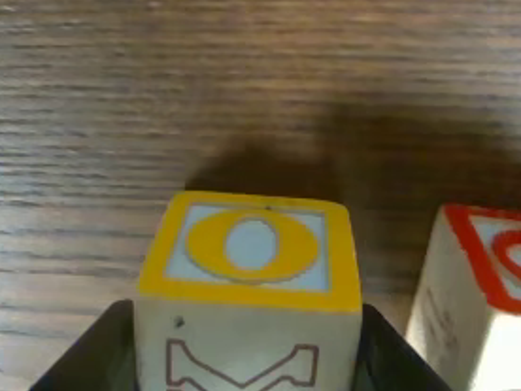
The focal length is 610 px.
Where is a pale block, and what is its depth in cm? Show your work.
Pixel: (248, 303)
Endpoints: (134, 322), (359, 322)
Size in pixels = 359 - 134 = 225 px
Actual size ≈ 2.8 cm
Distance = focal length × actual size / size in pixels = 610 × 2.8 / 225 = 7.6 cm
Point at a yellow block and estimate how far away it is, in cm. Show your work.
Pixel: (306, 278)
Endpoints: (152, 243), (354, 258)
Size in pixels = √((354 - 152)² + (258 - 243)²) = 203 px
Actual size ≈ 2.9 cm
Distance = focal length × actual size / size in pixels = 610 × 2.9 / 203 = 8.7 cm
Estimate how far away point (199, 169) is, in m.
0.106
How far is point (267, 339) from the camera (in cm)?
7.7
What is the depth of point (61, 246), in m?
0.113
